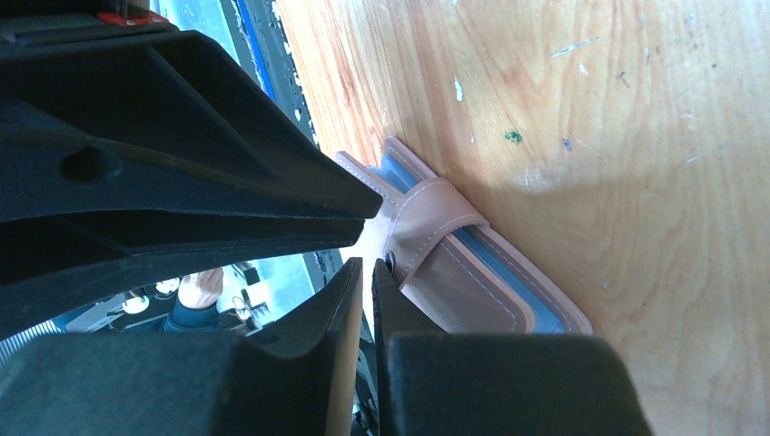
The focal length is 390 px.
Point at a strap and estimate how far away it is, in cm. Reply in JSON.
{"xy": [434, 209], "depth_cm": 12.9}
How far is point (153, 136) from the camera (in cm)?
10.0
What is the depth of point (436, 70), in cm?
12.9
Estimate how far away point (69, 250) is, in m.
0.091
